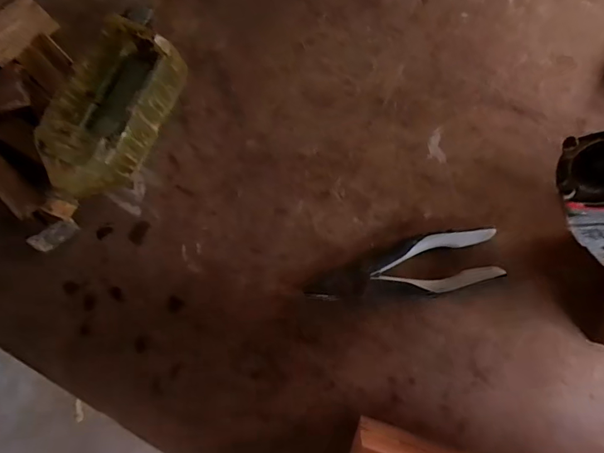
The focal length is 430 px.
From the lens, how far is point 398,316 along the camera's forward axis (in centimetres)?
43.6

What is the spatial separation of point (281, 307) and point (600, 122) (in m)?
0.382

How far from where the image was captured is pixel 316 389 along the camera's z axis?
43.6 centimetres

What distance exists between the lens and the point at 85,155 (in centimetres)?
40.8

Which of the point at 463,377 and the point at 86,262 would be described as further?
the point at 86,262

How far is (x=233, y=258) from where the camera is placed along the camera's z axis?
1.539 ft

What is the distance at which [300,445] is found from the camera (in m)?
0.437

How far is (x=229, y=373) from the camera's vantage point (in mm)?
452

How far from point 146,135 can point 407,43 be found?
300mm

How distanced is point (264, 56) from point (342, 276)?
0.865ft

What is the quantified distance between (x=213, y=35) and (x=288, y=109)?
0.414 feet

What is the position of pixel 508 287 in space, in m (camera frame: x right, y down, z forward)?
(0.208, 0.061, 0.428)

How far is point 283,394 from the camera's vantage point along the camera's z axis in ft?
1.460

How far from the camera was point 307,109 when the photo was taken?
18.94 inches

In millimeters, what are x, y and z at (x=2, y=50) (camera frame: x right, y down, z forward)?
(-330, -194, 485)

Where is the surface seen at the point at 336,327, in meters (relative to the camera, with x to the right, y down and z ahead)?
(0.036, 0.104, 0.440)

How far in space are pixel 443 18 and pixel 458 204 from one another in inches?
8.20

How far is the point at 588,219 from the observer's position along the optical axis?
26.6cm

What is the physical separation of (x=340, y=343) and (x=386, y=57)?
1.030 ft

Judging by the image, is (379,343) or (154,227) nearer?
(379,343)
